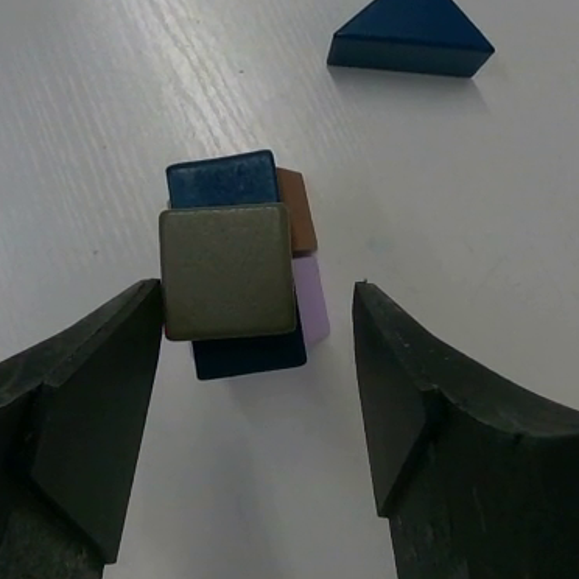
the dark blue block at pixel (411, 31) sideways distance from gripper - 5.1 cm right.
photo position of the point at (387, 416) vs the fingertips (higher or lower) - Lower.
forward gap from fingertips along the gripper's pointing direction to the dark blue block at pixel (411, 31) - 10.3 cm.
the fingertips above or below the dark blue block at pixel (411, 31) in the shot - Below.
